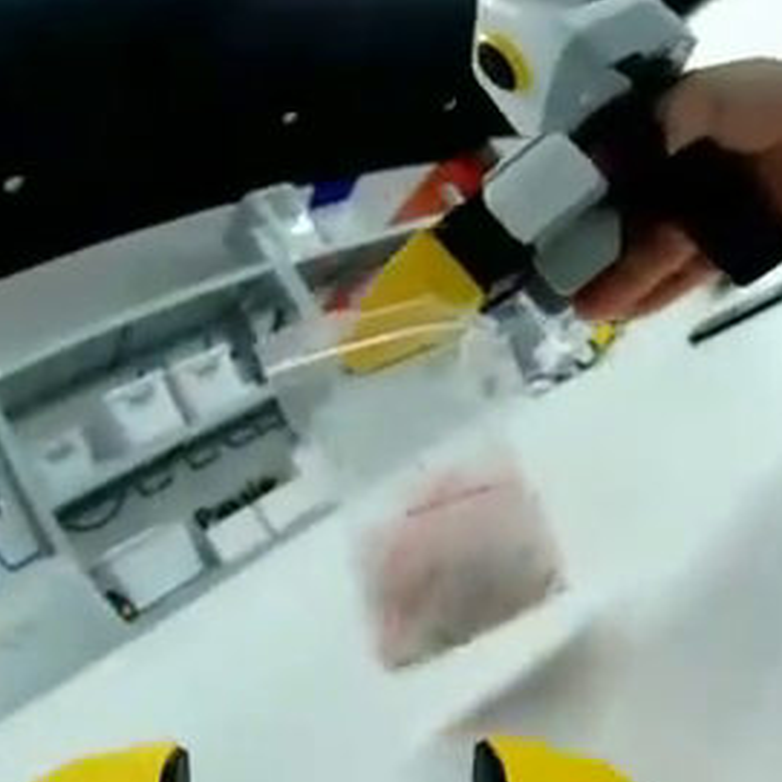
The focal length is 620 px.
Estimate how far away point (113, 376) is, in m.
3.16
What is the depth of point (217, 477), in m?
3.45
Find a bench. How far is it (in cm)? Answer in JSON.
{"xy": [258, 743], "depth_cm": 30.0}
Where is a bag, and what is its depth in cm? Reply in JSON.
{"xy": [454, 546], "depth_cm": 19.9}
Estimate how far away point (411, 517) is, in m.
0.20
